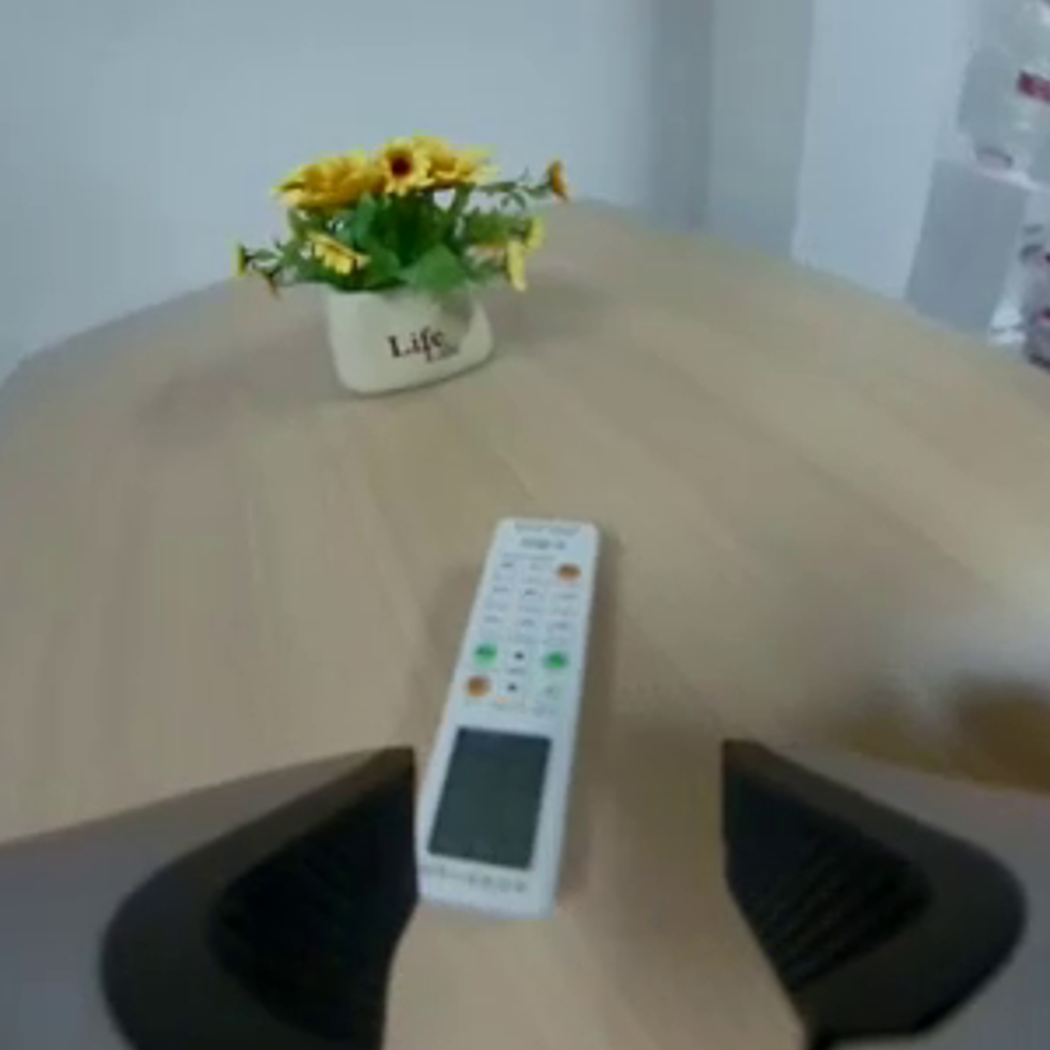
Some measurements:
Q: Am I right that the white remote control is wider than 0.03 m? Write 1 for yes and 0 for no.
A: 1
